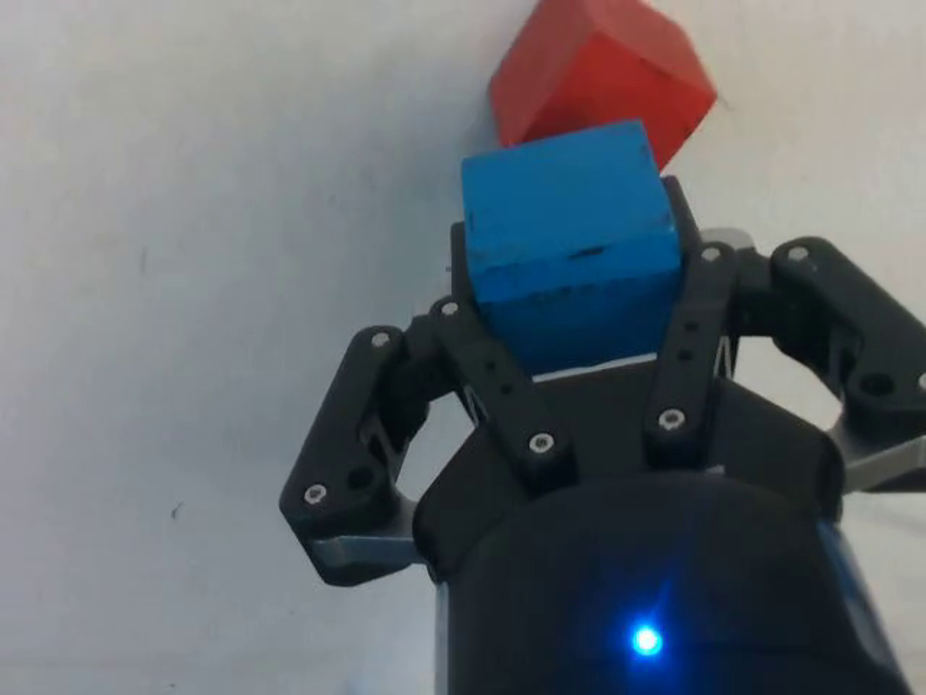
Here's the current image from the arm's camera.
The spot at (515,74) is 0.6in above the work surface.
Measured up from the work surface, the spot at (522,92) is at 1.2in.
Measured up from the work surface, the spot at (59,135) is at 0.0in.
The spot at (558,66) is 1.7in above the work surface.
